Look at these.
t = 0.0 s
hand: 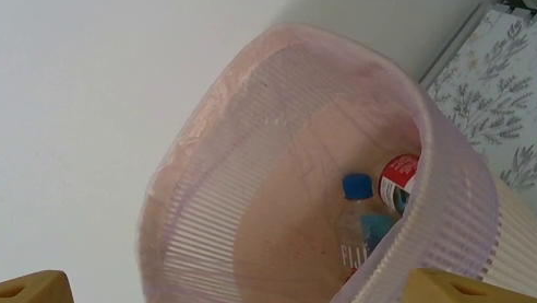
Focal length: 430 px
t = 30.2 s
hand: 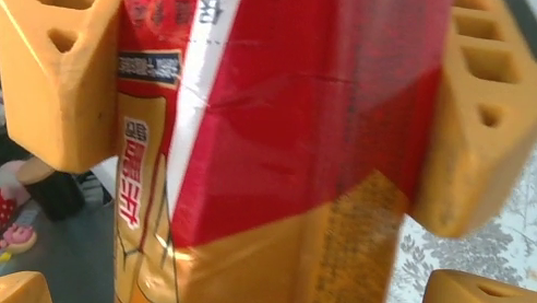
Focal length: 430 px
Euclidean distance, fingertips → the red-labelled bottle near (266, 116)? 4.7 cm
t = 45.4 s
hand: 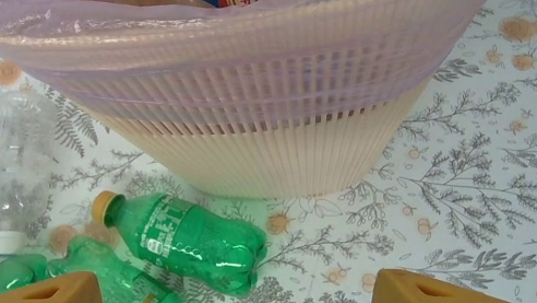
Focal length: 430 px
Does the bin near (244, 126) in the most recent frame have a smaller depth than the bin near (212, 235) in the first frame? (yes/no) yes
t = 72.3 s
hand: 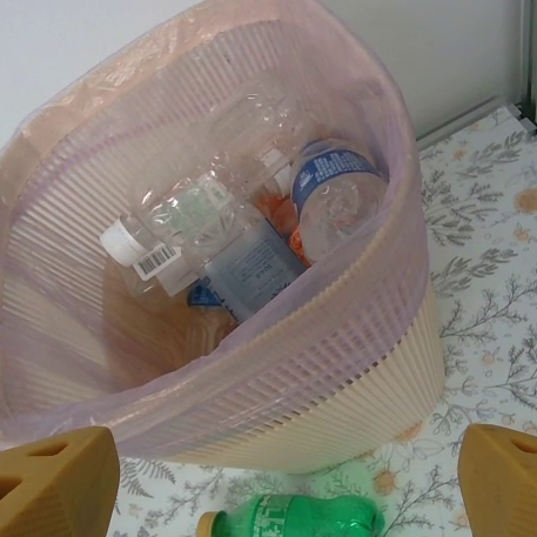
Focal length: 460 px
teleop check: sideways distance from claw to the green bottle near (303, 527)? right by 1.3 cm
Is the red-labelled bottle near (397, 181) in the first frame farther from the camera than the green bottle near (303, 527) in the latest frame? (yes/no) yes
